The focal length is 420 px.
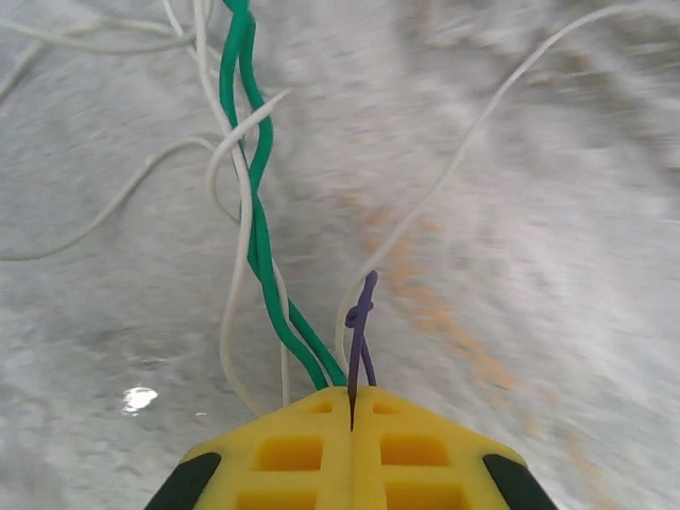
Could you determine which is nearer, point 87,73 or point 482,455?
point 482,455

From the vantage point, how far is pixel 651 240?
11.8 cm

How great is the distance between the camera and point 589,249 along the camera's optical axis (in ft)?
0.381

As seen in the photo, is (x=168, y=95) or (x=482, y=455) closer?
(x=482, y=455)

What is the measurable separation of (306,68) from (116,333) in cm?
8.3

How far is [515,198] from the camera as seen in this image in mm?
114

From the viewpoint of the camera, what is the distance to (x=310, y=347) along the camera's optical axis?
0.359 feet

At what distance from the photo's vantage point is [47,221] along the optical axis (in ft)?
0.338

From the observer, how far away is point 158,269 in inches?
4.17

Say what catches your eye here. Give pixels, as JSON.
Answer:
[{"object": "green cable", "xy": [256, 228]}, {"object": "purple cable", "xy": [362, 317]}]

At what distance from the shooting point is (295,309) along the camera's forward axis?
0.357 feet

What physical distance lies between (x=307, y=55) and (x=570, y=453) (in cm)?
13.1

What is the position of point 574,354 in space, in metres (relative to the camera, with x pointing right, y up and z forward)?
(0.065, -0.028, 0.117)

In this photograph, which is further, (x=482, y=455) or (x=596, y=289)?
(x=596, y=289)

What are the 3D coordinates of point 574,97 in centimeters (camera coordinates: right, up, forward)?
(6.3, 4.4, 11.4)

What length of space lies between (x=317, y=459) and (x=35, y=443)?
82 mm

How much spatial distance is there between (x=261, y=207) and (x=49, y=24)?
0.223 feet

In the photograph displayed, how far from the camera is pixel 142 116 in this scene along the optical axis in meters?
0.104
